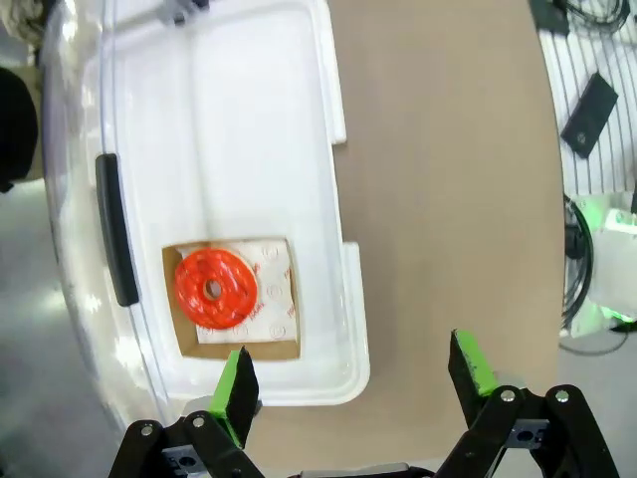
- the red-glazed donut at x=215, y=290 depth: 37.8 centimeters
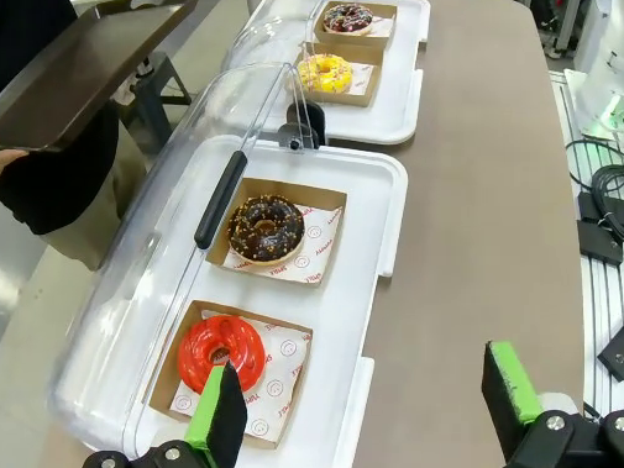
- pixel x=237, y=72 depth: 47.3 centimeters
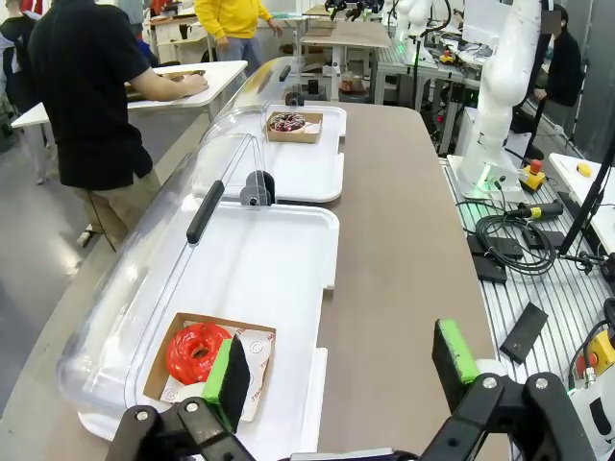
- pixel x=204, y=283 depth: 52.1 centimeters
